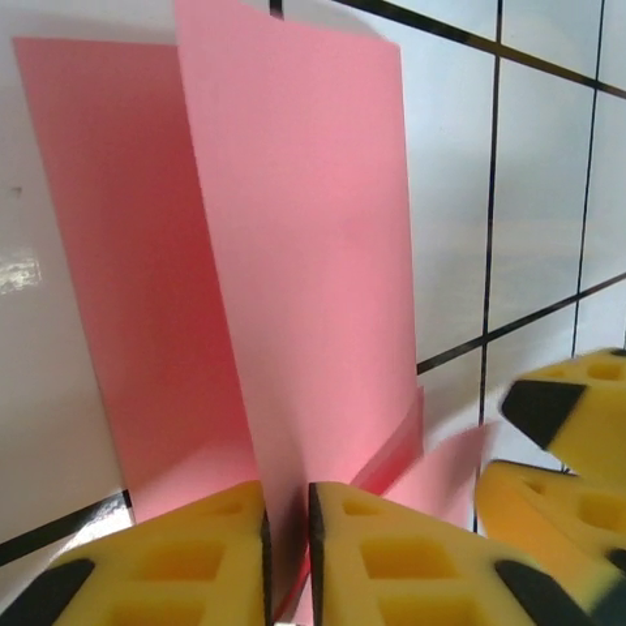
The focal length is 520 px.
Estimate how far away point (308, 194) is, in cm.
11.6
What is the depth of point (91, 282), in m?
0.09
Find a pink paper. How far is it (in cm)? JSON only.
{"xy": [104, 101], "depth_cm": 8.4}
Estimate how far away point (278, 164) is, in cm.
10.8
